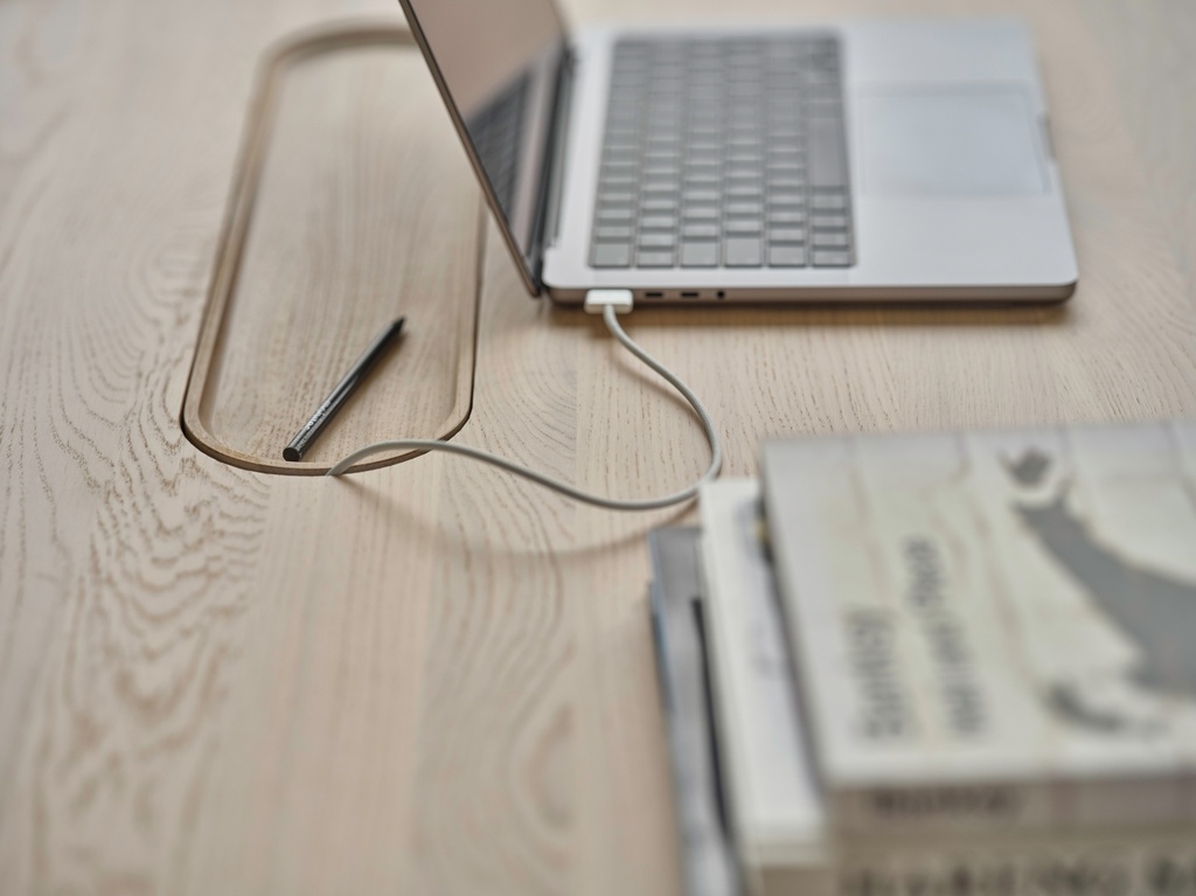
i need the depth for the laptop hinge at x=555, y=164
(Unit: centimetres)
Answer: The depth is 79.9 cm.
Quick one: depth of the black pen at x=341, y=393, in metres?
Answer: 0.730 m.
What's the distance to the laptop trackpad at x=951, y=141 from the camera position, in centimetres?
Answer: It's about 79.6 cm away.
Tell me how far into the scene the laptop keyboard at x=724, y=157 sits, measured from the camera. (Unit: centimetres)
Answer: Roughly 79.6 cm from the viewpoint.
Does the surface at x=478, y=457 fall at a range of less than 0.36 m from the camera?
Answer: No.
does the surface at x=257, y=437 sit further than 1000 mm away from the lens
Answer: No.
